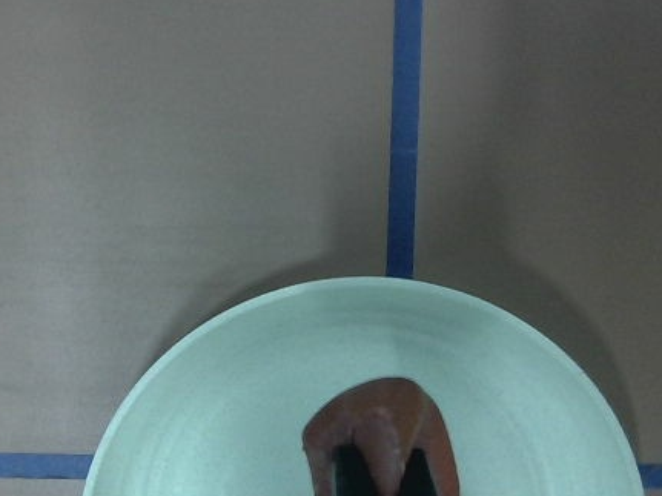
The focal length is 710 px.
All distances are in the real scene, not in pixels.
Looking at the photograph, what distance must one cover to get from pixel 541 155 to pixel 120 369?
0.569ft

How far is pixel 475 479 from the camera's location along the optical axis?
27.0cm

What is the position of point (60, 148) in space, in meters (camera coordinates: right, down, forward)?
(-0.097, -0.036, 0.253)

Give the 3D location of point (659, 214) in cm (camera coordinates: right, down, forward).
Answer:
(12.0, -1.2, 26.0)

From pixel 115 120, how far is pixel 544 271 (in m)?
0.165

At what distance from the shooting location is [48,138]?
0.253 metres

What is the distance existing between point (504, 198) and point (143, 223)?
13.1cm

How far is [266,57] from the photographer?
249mm

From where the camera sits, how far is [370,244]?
0.260 metres

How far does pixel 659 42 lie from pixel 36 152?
0.739 feet

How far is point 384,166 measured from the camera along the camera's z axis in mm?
256

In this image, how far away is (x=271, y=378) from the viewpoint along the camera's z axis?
0.262 m

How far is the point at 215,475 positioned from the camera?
0.268 meters

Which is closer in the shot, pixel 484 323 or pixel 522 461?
pixel 484 323

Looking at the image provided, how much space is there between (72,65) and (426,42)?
4.91 inches

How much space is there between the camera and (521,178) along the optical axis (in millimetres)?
257

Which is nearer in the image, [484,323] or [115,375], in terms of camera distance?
[484,323]

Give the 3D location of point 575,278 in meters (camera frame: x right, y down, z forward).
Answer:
(0.090, 0.011, 0.263)

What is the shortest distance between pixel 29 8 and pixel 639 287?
0.241 metres

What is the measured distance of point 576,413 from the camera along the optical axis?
0.251 m

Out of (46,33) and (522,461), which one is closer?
(46,33)
